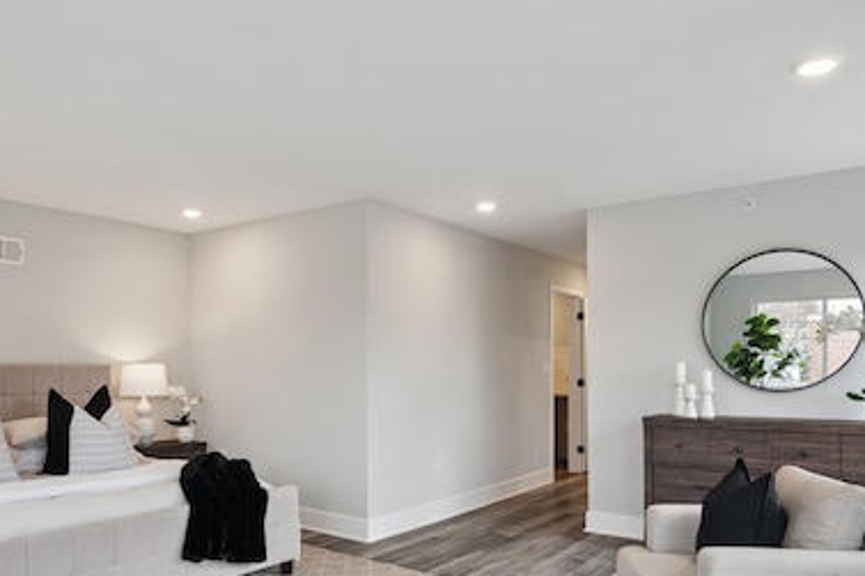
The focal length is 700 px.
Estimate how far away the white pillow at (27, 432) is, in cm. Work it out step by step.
Edge pixels: (4, 432), (46, 432)
Actual span: about 26.2 cm
Span in pixels = 46 - 4 = 42 px
Distance from the camera = focal length * actual span / span in pixels = 700 * 26.2 / 42 = 436.7 cm
